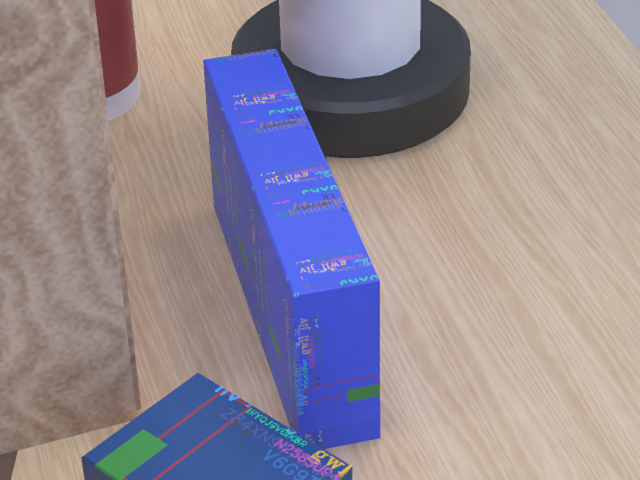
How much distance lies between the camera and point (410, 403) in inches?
31.11

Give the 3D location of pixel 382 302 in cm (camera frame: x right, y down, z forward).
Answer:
(3.0, 3.0, 84.6)

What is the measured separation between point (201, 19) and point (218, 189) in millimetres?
211

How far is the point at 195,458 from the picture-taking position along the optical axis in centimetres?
72.3

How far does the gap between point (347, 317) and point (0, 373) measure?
0.488 ft

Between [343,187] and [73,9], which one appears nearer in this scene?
[73,9]

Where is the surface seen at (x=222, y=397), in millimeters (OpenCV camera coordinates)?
(-41, 67, 752)

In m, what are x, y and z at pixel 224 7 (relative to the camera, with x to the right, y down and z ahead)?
(-0.058, -0.141, 1.070)

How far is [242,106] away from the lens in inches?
32.30

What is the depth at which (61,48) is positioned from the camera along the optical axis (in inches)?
26.13

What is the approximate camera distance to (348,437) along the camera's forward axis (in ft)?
2.515

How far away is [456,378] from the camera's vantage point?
0.803 metres

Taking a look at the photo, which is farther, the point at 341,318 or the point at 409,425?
the point at 409,425

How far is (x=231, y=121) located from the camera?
0.811 m

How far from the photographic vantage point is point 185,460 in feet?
2.370

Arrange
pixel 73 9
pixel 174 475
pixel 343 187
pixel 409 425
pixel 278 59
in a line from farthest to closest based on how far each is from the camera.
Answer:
pixel 343 187, pixel 278 59, pixel 409 425, pixel 174 475, pixel 73 9

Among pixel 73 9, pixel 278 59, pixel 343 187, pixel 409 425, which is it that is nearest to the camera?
pixel 73 9

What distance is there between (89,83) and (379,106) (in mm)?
272

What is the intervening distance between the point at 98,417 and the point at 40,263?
92 millimetres

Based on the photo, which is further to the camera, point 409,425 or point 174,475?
point 409,425

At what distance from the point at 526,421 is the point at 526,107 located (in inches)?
9.87

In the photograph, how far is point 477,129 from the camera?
3.152 feet

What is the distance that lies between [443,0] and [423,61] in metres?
0.131
